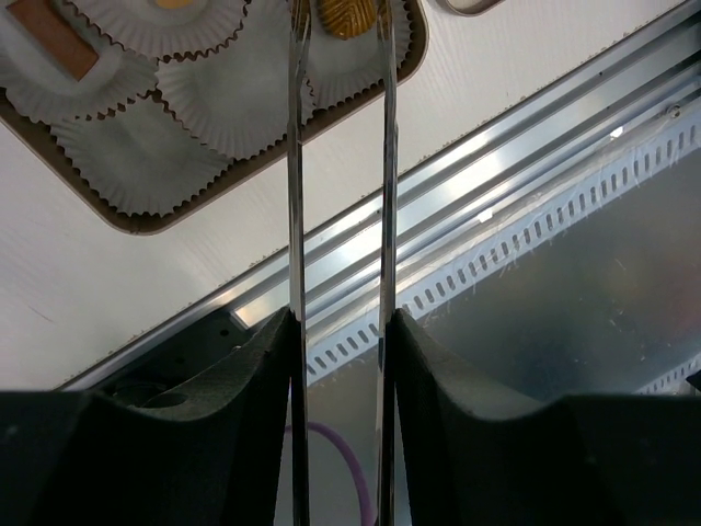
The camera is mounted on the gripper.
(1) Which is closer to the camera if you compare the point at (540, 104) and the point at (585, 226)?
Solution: That's the point at (540, 104).
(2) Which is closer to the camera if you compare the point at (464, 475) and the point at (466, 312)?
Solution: That's the point at (464, 475).
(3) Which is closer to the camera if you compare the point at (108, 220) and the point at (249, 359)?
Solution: That's the point at (249, 359).
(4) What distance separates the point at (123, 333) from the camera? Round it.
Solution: Its depth is about 12 in.
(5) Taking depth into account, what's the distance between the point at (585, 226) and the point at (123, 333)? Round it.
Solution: Straight line: 15 in.
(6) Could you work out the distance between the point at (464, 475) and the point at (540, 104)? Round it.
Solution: Best guess: 12 in.
